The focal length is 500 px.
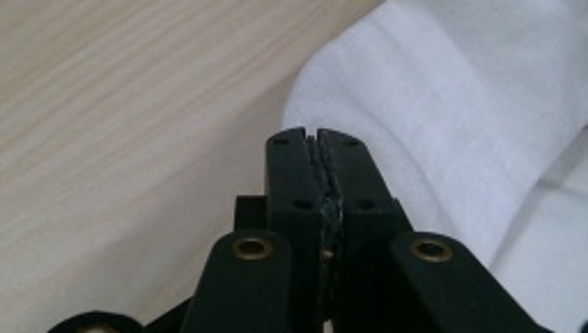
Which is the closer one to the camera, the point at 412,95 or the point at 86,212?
the point at 412,95

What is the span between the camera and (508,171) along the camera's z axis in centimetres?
16.5

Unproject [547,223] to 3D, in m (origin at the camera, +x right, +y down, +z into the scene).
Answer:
(0.097, 0.022, 0.196)

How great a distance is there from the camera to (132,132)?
0.19m

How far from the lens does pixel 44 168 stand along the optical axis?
175 mm

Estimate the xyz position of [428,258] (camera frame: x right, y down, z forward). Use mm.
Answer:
(18, 13, 70)

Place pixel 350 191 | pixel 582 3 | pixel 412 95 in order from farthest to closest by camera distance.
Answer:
1. pixel 582 3
2. pixel 412 95
3. pixel 350 191

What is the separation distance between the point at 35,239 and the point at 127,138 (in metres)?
0.05

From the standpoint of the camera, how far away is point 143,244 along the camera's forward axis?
0.557 feet

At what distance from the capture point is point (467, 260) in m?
0.07

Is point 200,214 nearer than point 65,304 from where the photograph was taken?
No

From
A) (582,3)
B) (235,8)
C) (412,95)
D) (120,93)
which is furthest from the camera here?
(235,8)

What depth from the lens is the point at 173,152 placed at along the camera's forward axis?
186 mm

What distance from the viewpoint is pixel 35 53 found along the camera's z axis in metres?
0.19

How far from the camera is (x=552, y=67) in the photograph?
17.0 cm

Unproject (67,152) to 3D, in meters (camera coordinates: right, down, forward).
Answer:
(-0.083, -0.005, 0.179)

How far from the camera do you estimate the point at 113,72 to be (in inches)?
7.75

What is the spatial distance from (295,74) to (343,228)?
0.462ft

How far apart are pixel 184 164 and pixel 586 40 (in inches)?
5.86

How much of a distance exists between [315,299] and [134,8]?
17.5 centimetres

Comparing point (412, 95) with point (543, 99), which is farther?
point (543, 99)
